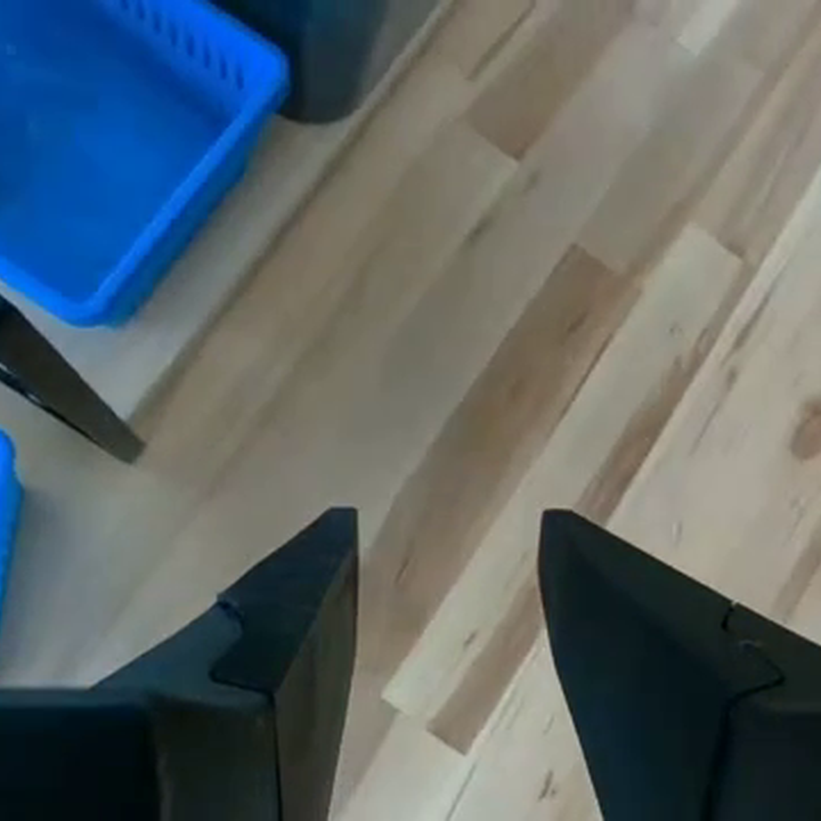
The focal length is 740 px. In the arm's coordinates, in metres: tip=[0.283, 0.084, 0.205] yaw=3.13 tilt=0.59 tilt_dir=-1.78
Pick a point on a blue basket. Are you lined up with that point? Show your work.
Blue basket: at (49, 124)
Spot straight below the gripper: (352, 576)
Offset right in the picture ≈ -0.131 m
Offset up in the picture ≈ 0.180 m
Picture right, in the arm's axes = (cos(yaw), sin(yaw)) = (cos(3.13), sin(3.13)) = (-1.000, 0.012)
Picture up, in the arm's axes = (-sin(yaw), cos(yaw)) = (-0.012, -1.000)
Move = offset right · picture right + offset up · picture up = -0.131 · (-1.000, 0.012) + 0.180 · (-0.012, -1.000) = (0.129, -0.182) m
New position = tip + move = (0.283, 0.084) + (0.129, -0.182) = (0.412, -0.098) m
Length of the move = √(0.129² + (-0.182)²) = 0.223 m
Lined up (within 0.02 m)? 0.223 ≥ 0.02, so no
